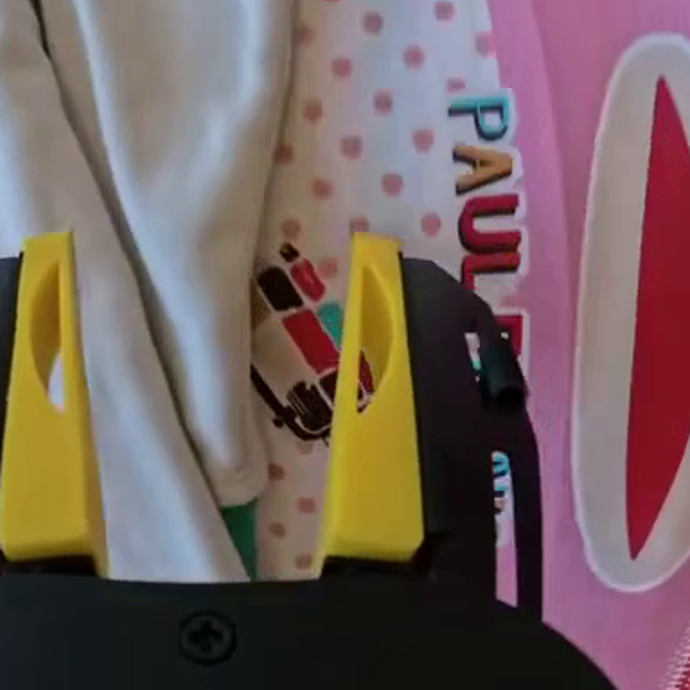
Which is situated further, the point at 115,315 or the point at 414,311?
the point at 115,315

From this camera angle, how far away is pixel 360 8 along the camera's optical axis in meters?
0.127

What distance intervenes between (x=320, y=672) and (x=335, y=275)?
117mm

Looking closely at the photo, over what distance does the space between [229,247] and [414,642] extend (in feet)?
0.384

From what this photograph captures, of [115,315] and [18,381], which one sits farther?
[115,315]

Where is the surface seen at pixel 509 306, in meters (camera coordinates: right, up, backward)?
(0.046, 0.009, -0.141)

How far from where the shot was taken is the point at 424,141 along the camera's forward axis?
0.134 m

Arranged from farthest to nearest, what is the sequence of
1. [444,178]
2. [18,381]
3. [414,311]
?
[444,178]
[414,311]
[18,381]

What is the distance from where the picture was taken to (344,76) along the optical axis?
13.4cm

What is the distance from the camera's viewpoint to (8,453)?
6.2 cm

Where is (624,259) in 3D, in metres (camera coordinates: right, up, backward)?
(0.077, 0.019, -0.128)

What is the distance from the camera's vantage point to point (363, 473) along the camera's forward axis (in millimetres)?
75

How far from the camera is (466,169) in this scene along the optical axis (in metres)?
0.134

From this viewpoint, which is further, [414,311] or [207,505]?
[207,505]

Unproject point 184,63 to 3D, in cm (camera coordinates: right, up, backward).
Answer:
(-4.7, 8.7, -13.4)

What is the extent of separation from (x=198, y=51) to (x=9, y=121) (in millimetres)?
78

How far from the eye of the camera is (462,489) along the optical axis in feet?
0.250

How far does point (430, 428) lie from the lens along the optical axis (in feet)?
0.268

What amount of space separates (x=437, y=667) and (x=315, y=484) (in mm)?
125

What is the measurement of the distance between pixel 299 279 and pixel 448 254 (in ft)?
0.151

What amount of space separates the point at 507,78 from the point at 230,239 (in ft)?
0.300

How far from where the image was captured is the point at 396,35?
0.417 ft

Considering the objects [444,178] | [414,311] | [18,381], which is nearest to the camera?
[18,381]
